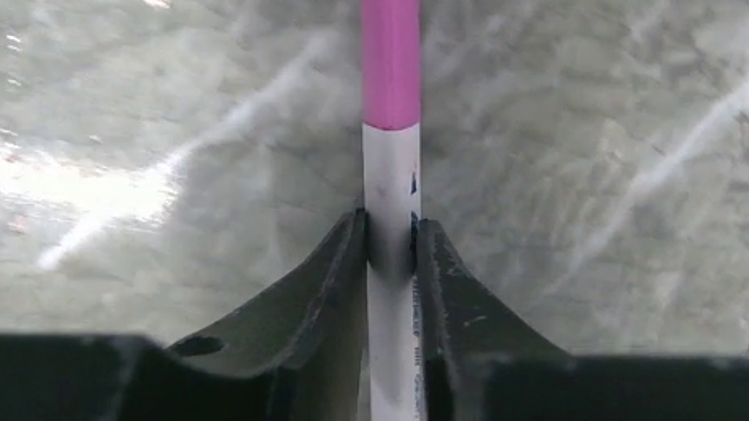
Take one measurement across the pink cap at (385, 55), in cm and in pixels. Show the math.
True size ≈ 1.2 cm
Edges: (363, 56), (420, 55)
Apparent size = sqrt((420 - 363)^2 + (56 - 55)^2) = 57 px
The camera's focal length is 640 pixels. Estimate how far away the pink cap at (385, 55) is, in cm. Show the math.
Depth = focal length * true size / apparent size = 640 * 1.2 / 57 = 13.5 cm
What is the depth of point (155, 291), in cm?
14.8
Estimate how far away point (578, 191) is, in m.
0.162
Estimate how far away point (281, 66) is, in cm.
13.9
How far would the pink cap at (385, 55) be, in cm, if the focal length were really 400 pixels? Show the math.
Depth = focal length * true size / apparent size = 400 * 1.2 / 57 = 8.4 cm
